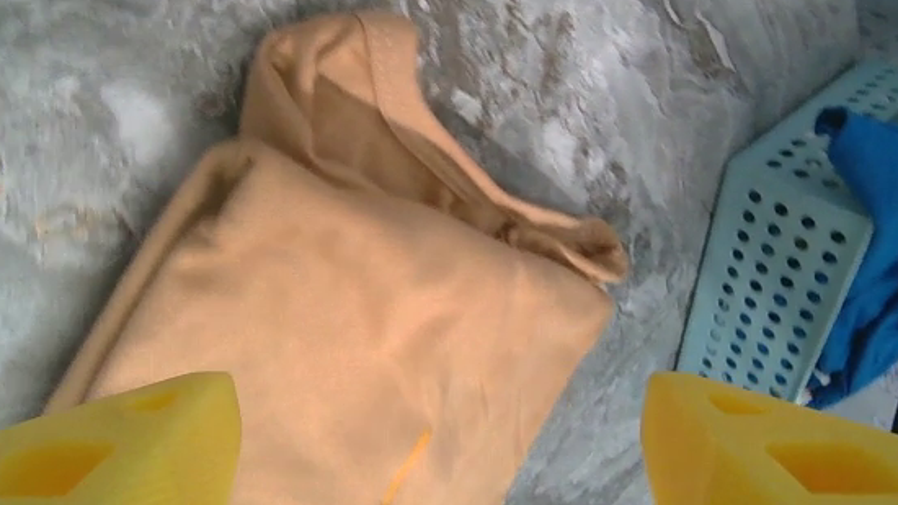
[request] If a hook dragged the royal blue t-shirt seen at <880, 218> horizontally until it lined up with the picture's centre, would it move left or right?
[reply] left
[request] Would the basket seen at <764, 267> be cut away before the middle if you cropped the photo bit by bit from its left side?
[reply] no
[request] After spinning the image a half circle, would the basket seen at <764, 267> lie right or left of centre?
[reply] left
